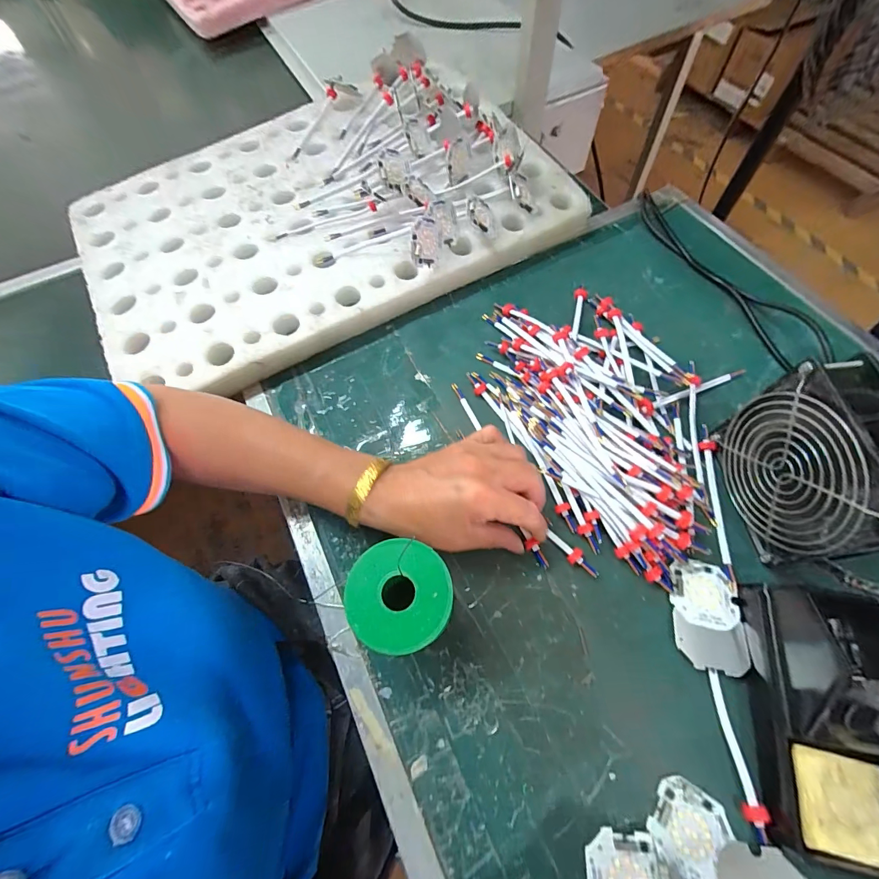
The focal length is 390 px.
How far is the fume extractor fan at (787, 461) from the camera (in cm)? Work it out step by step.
Opposite edges: (805, 362), (805, 559)
Real size ≈ 14.1 cm
Size in the image = 559 - 362 = 197 px
Depth = focal length × real size / size in the image = 390 × 14.1 / 197 = 27.9 cm
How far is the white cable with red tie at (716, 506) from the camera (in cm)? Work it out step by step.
Opposite edges: (706, 438), (736, 596)
Real size ≈ 13.4 cm
Size in the image = √((736 - 706)² + (596 - 438)²) = 161 px
Depth = focal length × real size / size in the image = 390 × 13.4 / 161 = 32.5 cm
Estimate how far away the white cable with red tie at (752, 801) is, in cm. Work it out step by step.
Opposite edges: (707, 671), (769, 844)
Real size ≈ 12.1 cm
Size in the image = √((769 - 707)² + (844 - 671)²) = 184 px
Depth = focal length × real size / size in the image = 390 × 12.1 / 184 = 25.6 cm
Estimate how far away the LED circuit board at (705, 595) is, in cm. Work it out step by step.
Opposite edges: (670, 595), (736, 595)
Real size ≈ 5.1 cm
Size in the image = 736 - 670 = 66 px
Depth = focal length × real size / size in the image = 390 × 5.1 / 66 = 30.1 cm
